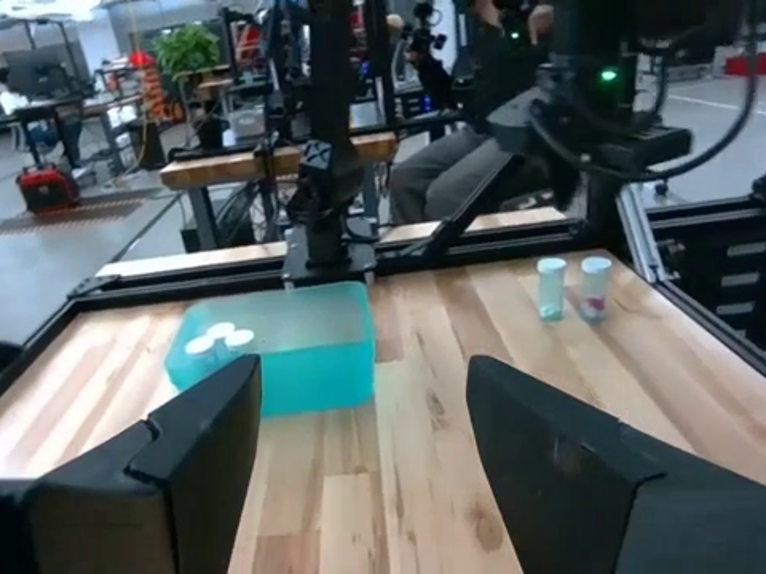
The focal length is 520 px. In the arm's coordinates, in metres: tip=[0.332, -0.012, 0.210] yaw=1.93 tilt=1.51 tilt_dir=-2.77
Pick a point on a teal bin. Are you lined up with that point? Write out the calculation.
Teal bin: at (292, 356)
Going straight down, the gripper lands: below the image
Gap right in the image ≈ -0.068 m
Gap up in the image ≈ 0.292 m
Image right, in the arm's axes = (cos(yaw), sin(yaw)) = (cos(1.93), sin(1.93)) = (-0.352, 0.936)
Image up, in the arm's axes = (-sin(yaw), cos(yaw)) = (-0.936, -0.352)
Move = gap right × image right + gap up × image up = -0.068 × (-0.352, 0.936) + 0.292 × (-0.936, -0.352) = (-0.249, -0.166) m
Goal = tip + move = (0.332, -0.012) + (-0.249, -0.166) = (0.083, -0.178) m
Distance to move = √((-0.249)² + (-0.166)²) = 0.299 m
Lined up (within 0.02 m)? 0.299 ≥ 0.02, so no
